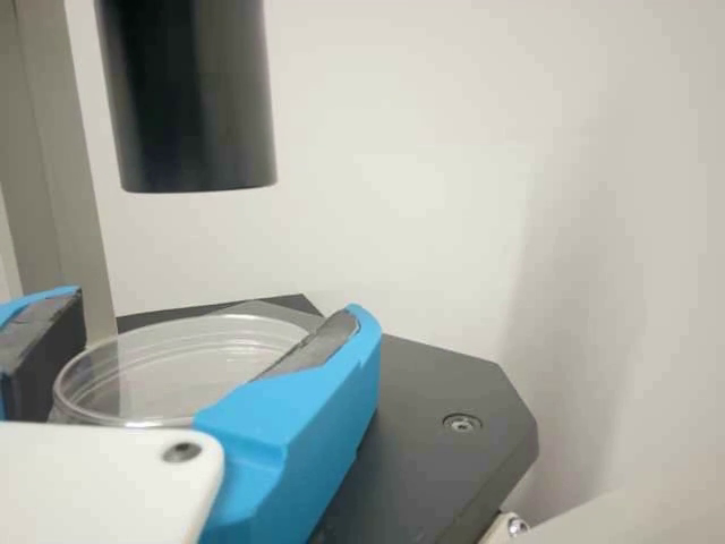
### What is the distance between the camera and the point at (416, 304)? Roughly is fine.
About 64 centimetres.

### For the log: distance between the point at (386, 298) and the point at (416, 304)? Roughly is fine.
About 4 centimetres.

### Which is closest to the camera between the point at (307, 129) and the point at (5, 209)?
The point at (5, 209).

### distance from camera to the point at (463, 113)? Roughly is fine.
About 56 centimetres.

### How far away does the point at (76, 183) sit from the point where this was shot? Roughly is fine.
About 24 centimetres.

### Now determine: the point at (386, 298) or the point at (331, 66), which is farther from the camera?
The point at (386, 298).

